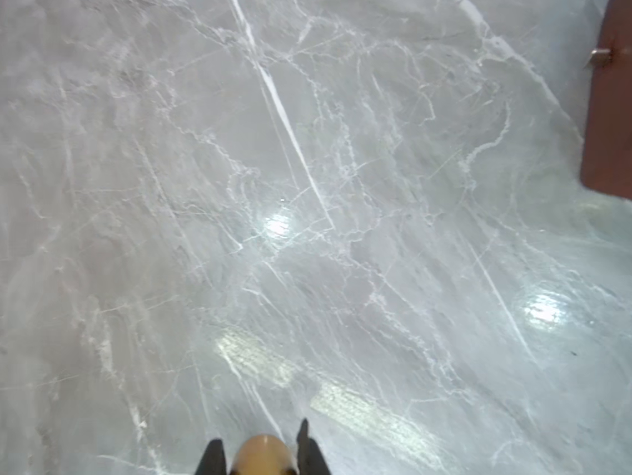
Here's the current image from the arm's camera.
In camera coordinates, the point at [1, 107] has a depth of thirty-eight centimetres.
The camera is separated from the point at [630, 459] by twenty centimetres.
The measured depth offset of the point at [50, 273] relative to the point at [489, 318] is eleven centimetres.
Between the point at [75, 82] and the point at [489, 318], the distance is forty centimetres.
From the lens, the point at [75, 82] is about thirty-five centimetres away.
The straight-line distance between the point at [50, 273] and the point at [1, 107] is twenty centimetres.
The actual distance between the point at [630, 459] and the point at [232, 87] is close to thirty-one centimetres.
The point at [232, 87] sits twenty-nine centimetres from the camera.
